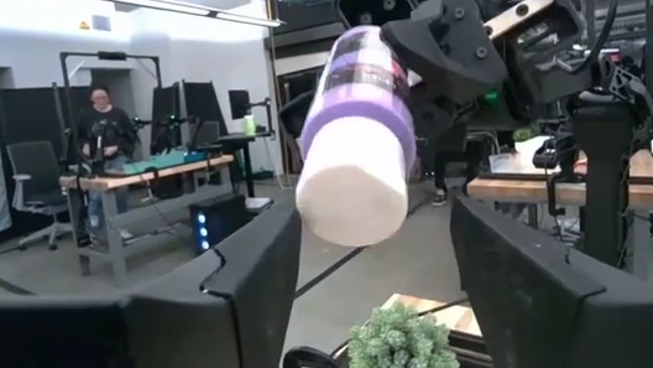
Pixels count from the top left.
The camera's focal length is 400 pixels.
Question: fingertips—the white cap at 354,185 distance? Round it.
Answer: 0.02 metres

